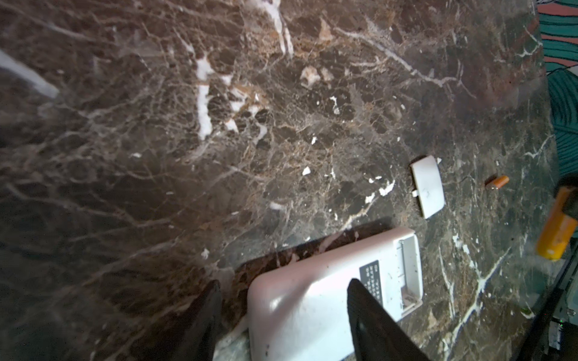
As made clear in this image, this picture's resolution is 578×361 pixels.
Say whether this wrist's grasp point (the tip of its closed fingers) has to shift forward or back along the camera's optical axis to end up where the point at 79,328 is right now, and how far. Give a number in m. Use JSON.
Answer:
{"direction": "back", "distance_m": 0.017}

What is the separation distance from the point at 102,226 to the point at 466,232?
0.31 metres

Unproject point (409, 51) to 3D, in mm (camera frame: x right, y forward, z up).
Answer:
(120, 190, 108)

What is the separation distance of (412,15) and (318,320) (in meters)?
0.26

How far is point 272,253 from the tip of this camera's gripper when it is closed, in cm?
2.3

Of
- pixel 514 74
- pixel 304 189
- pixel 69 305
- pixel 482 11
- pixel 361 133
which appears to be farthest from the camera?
pixel 514 74

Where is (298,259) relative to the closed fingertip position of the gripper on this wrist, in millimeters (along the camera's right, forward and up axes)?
(10, 29, 2)

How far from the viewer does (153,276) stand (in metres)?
0.09

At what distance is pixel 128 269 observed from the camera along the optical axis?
3.35 inches

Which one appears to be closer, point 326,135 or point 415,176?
point 326,135

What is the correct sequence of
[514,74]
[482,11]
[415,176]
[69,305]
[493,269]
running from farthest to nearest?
[514,74] → [482,11] → [493,269] → [415,176] → [69,305]

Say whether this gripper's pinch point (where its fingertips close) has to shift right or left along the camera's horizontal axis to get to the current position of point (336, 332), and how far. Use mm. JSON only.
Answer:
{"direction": "right", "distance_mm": 30}

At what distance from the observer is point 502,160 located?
0.926ft

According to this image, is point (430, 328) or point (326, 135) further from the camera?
point (430, 328)

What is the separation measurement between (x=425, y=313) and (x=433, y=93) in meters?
0.20

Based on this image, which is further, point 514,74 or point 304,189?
point 514,74

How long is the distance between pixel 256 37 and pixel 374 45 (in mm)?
107

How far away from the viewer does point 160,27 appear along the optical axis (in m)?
0.10

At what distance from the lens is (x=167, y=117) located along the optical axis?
0.10 meters

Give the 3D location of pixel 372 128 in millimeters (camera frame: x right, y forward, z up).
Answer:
(71, 161, 34)

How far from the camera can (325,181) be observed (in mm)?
136

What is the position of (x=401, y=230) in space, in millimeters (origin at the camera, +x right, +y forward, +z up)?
(88, 149, -39)

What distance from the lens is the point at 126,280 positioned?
84 mm

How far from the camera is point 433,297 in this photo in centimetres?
18.7

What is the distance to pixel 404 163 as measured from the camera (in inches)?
6.98

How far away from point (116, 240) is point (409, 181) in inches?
8.10

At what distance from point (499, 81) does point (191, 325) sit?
1.472ft
